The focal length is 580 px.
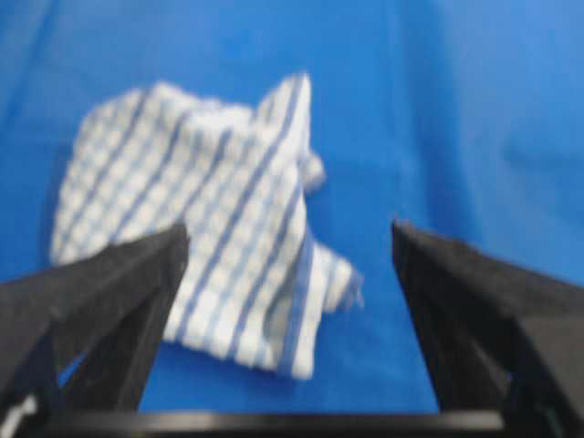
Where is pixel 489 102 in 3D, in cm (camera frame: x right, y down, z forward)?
(15.5, -8.3, 43.2)

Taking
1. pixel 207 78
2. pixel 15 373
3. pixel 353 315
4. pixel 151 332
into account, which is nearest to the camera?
pixel 15 373

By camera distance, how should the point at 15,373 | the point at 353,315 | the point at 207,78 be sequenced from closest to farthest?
the point at 15,373 < the point at 353,315 < the point at 207,78

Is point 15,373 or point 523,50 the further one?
point 523,50

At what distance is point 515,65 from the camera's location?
0.457 meters

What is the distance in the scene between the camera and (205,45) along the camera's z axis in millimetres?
462

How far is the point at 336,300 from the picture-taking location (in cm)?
32.9

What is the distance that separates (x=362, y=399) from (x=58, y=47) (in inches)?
13.86

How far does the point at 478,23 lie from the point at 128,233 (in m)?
0.339

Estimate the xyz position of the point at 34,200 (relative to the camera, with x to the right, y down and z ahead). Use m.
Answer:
(-0.159, -0.009, 0.373)

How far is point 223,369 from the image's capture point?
0.320 m

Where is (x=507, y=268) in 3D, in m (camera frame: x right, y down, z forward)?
(0.045, 0.011, 0.116)

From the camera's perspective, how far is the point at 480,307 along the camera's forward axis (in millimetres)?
102

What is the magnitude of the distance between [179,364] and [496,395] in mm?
228

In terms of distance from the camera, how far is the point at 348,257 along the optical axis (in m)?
0.349

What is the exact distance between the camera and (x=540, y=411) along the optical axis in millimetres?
85

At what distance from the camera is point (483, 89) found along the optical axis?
0.440 m

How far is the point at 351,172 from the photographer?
15.27 inches

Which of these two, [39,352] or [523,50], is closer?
[39,352]

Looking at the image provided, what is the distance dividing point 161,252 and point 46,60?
1.207 feet

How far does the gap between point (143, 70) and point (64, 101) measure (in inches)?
2.50

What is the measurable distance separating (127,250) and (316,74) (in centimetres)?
33.8
